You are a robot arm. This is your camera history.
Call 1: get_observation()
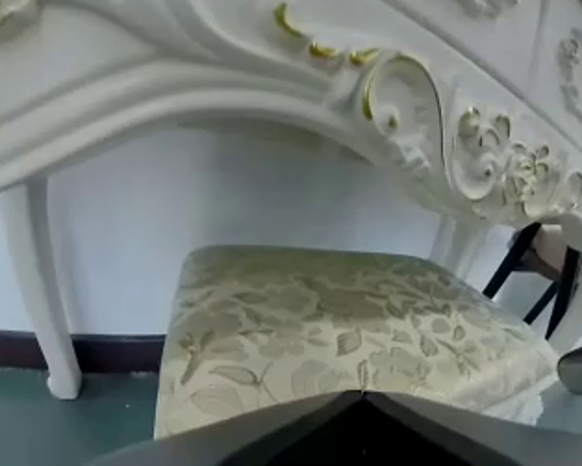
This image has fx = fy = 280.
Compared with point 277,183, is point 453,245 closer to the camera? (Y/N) N.
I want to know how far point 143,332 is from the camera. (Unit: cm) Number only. 60.2
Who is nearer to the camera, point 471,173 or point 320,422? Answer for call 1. point 320,422
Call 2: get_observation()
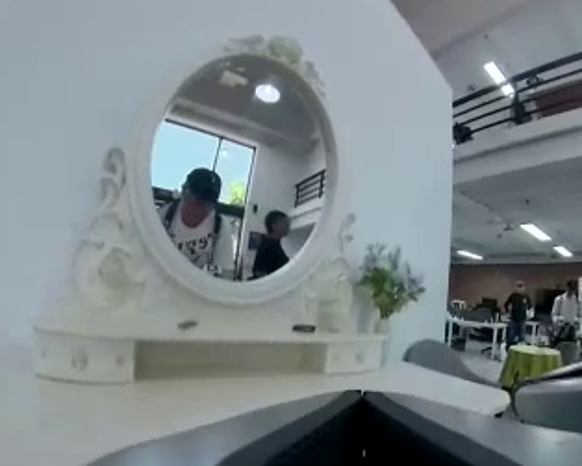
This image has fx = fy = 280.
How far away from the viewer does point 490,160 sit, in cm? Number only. 266.1
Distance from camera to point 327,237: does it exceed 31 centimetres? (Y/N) Y.
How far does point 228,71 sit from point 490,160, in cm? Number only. 315.2
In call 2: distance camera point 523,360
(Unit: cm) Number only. 220.1
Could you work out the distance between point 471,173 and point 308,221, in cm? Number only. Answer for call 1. 47.6
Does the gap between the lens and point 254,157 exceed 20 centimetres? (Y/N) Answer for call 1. Y.
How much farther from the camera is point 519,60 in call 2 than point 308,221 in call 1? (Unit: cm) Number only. 322.5
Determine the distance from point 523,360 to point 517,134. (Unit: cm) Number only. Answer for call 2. 254.5
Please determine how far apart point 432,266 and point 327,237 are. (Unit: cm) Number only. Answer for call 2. 55.1
